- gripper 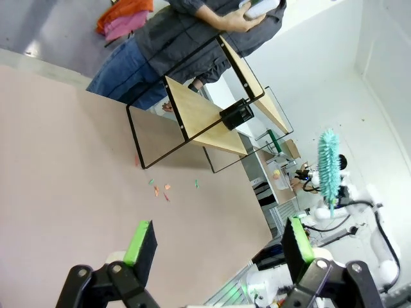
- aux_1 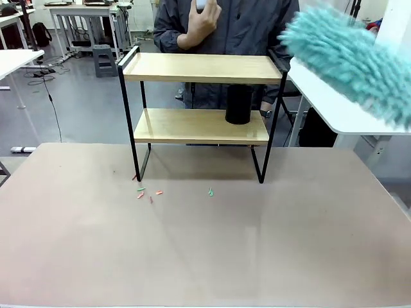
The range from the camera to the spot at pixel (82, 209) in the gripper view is 16 inches.
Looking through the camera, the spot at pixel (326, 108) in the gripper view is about 104 inches away.
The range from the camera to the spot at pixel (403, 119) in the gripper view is 73 inches.
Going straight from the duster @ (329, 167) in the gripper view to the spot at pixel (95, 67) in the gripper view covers 68 inches.
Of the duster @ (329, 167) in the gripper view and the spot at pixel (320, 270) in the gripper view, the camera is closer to the spot at pixel (320, 270) in the gripper view.
